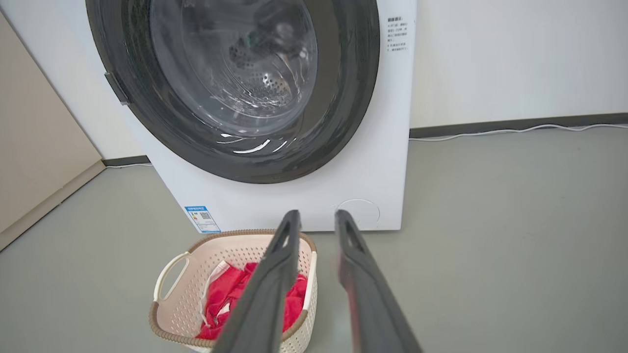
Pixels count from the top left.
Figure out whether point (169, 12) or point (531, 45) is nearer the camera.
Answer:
Point (169, 12)
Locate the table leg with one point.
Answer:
Not found
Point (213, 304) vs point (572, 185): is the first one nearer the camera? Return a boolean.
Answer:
True
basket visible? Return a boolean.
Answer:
True
